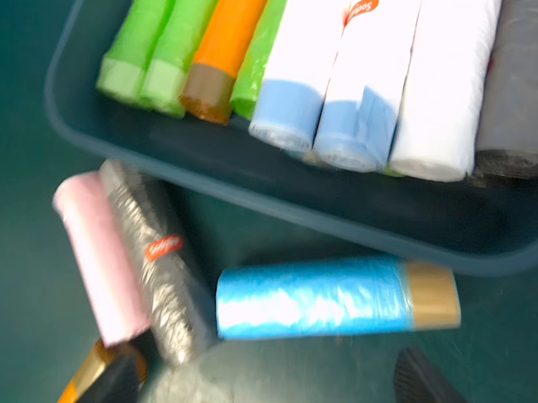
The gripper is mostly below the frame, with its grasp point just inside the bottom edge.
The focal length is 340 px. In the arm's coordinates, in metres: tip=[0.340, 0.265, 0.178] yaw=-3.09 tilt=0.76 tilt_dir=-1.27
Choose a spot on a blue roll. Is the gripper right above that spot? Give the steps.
Blue roll: pixel (312, 297)
Going straight down, the gripper lands at: (305, 329)
Gap right in the picture ~ 0.006 m
Gap up in the picture ~ 0.019 m
Picture right, in the arm's axes = (cos(yaw), sin(yaw)) = (cos(-3.09), sin(-3.09)) = (-0.999, -0.052)
Picture up, in the arm's axes = (-sin(yaw), cos(yaw)) = (0.052, -0.999)
Move = gap right * picture right + gap up * picture up = 0.006 * (-0.999, -0.052) + 0.019 * (0.052, -0.999) = (-0.005, -0.019) m
Goal = tip + move = (0.340, 0.265) + (-0.005, -0.019) = (0.335, 0.246) m
Distance to move = sqrt((-0.005)**2 + (-0.019)**2) = 0.01965 m
Lined up (within 0.02 m)? 0.01965 < 0.02, so yes
